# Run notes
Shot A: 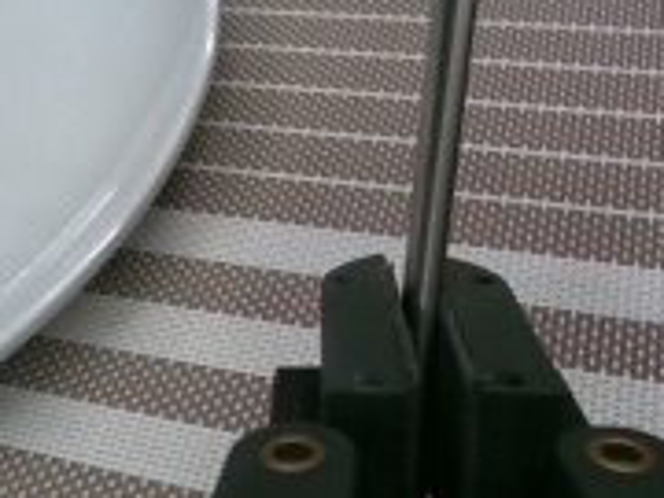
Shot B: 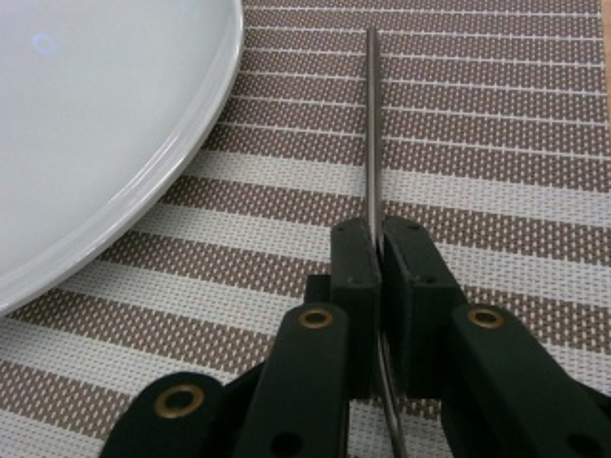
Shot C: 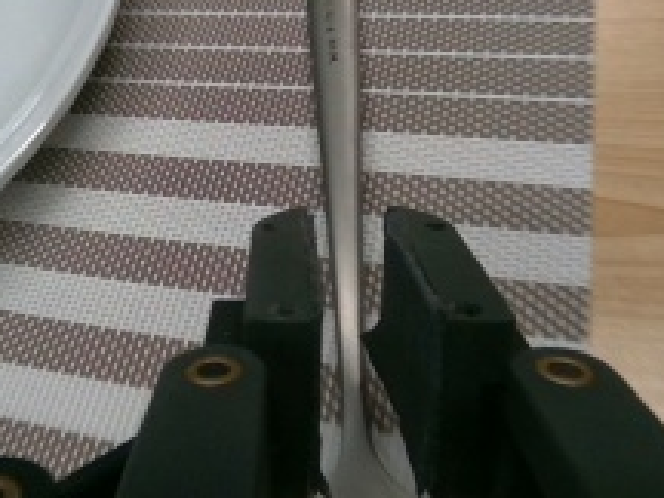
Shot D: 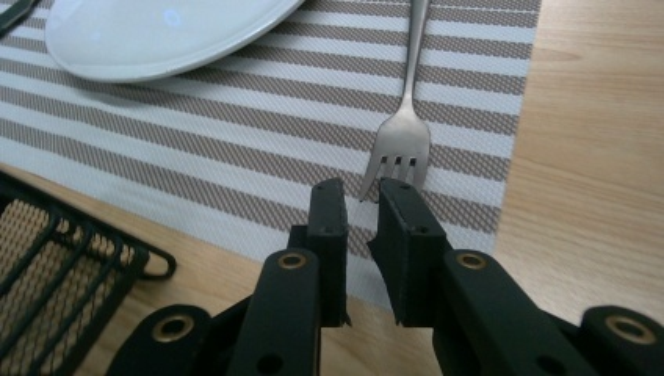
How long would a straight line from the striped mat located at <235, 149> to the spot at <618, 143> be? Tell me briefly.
Looks like 160 mm.
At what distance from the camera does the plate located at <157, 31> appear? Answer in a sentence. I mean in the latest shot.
That's 221 mm.
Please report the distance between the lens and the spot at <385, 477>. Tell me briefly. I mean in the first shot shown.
Estimated at 77 mm.
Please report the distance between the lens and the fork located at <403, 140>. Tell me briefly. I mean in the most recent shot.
Approximately 146 mm.
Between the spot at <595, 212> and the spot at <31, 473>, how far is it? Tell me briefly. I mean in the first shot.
About 115 mm, straight-line.
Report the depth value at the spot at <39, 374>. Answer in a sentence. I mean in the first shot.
That's 154 mm.
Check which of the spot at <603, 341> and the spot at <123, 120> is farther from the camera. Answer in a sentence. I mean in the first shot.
My answer is the spot at <123, 120>.
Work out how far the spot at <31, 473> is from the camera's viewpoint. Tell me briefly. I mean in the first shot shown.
Roughly 142 mm from the viewpoint.
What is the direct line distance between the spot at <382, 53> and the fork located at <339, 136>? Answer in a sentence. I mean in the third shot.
It comes to 30 mm.
